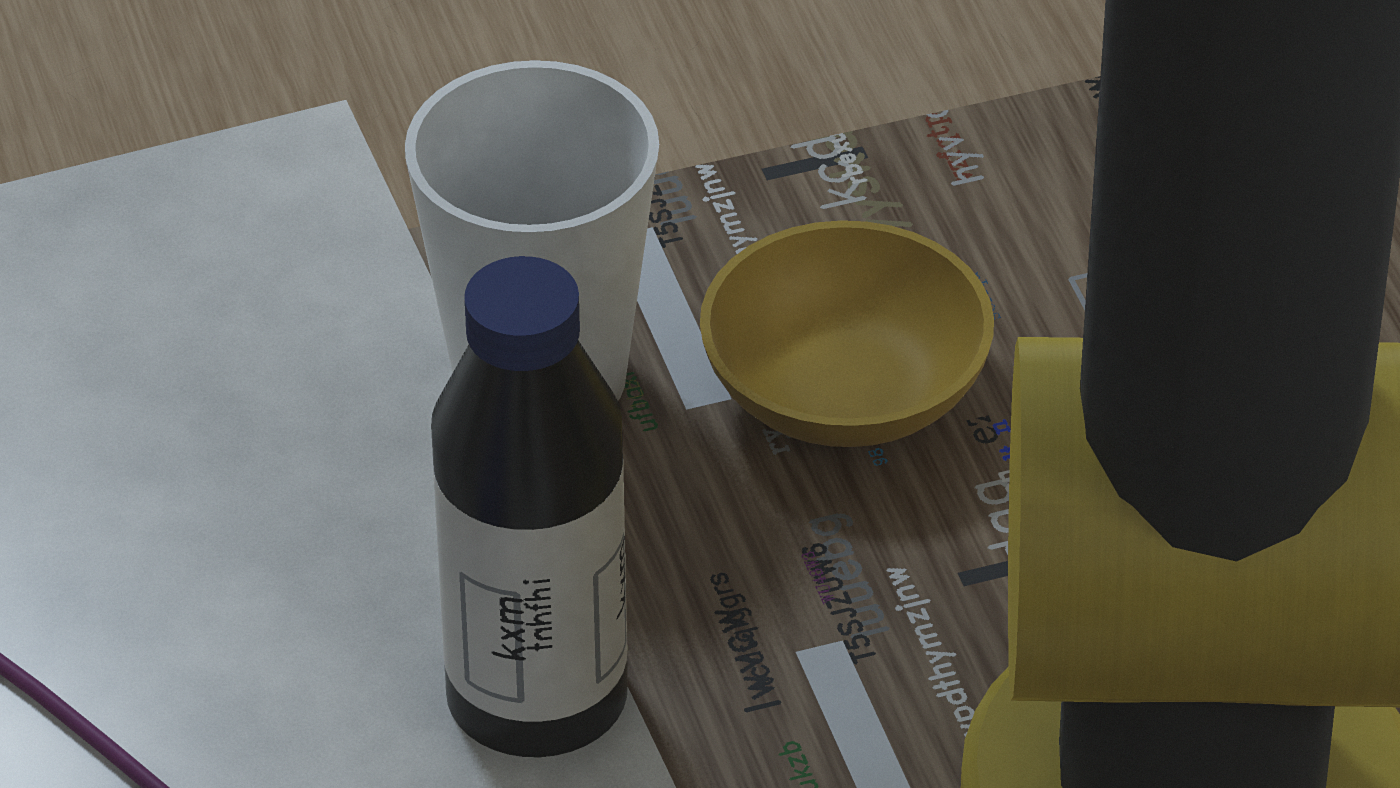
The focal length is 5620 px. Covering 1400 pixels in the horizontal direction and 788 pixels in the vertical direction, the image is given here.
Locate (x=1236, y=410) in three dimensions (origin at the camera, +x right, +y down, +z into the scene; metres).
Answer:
(0.130, 0.004, 1.360)

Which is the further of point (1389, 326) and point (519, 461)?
point (1389, 326)

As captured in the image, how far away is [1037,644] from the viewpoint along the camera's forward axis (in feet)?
4.639

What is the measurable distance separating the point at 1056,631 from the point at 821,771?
16.4 centimetres

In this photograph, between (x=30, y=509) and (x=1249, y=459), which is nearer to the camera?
(x=1249, y=459)

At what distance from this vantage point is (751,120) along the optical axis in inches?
106.68

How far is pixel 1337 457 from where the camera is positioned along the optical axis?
1391 millimetres

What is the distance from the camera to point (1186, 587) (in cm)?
140.4

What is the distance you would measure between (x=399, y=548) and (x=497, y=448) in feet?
0.469

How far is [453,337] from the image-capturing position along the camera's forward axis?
1.633 metres

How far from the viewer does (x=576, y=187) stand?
164.8 cm

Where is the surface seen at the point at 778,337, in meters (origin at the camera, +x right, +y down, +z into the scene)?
(0.023, -0.017, 1.674)

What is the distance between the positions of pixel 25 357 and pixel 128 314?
0.113 ft

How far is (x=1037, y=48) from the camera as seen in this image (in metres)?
2.746

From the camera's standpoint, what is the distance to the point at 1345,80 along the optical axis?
1.278 metres

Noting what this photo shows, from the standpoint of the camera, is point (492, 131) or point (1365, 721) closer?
point (1365, 721)

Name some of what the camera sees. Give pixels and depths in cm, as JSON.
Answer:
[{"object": "bowl", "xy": [846, 331], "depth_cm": 167.8}]

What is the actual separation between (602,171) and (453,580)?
16.6 cm
